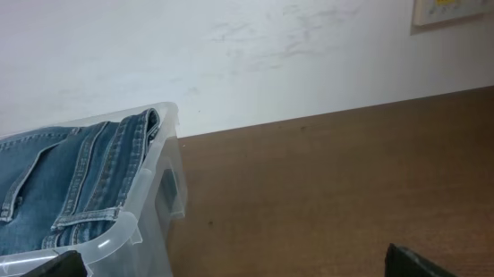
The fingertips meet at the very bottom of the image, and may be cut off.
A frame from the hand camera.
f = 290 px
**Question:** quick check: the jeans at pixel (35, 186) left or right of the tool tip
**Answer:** left

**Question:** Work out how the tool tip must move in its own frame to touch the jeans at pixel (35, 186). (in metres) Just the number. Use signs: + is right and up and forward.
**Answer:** [-0.179, -0.065, 0.164]

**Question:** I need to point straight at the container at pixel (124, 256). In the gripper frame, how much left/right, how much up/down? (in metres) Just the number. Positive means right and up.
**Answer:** [-0.069, -0.073]

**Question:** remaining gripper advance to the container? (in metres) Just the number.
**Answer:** 0.083

